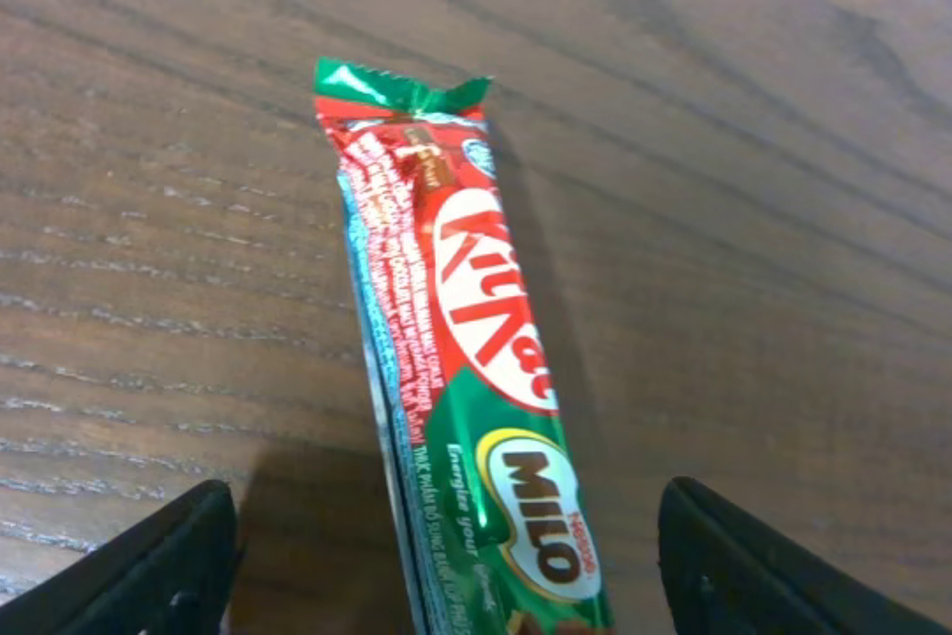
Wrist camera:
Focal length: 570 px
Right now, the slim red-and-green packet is 16 millimeters from the gripper tips.
